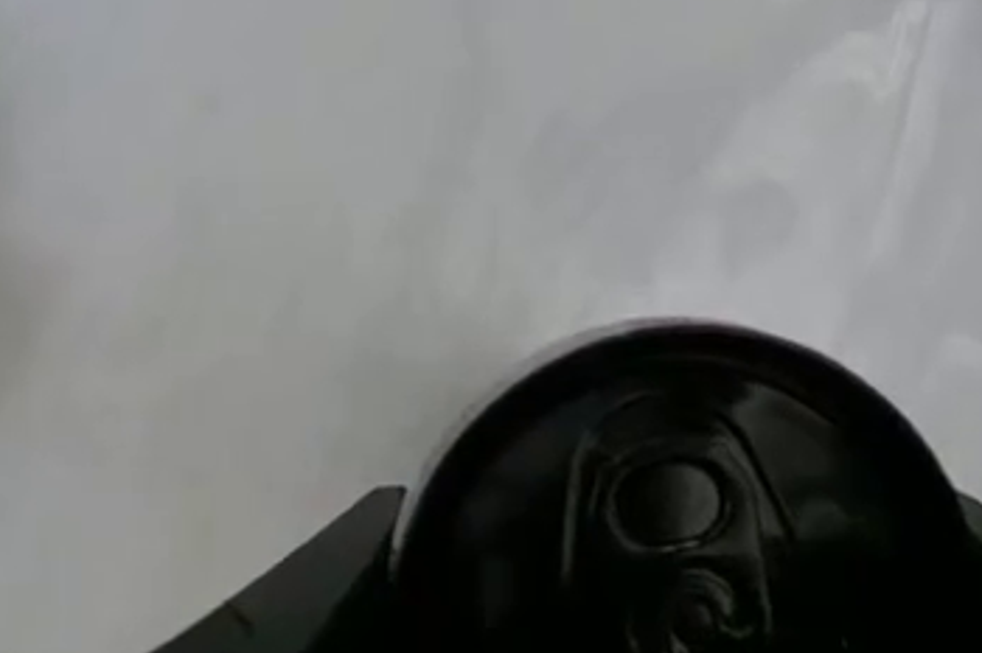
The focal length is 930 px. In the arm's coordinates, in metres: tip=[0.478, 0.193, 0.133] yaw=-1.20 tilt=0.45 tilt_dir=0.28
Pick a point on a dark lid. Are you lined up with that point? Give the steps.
Dark lid: pixel (683, 533)
Where the gripper would land: (656, 549)
Gap right in the picture ~ -0.001 m
Gap up in the picture ~ 0.003 m
Picture right, in the arm's axes = (cos(yaw), sin(yaw)) = (cos(-1.20), sin(-1.20)) = (0.362, -0.932)
Picture up, in the arm's axes = (-sin(yaw), cos(yaw)) = (0.932, 0.362)
Move = gap right * picture right + gap up * picture up = -0.001 * (0.362, -0.932) + 0.003 * (0.932, 0.362) = (0.002, 0.002) m
New position = tip + move = (0.478, 0.193) + (0.002, 0.002) = (0.480, 0.195) m
Distance to move = sqrt(0.002**2 + 0.002**2) = 0.003 m
Lined up (within 0.02 m)? 0.003 < 0.02, so yes
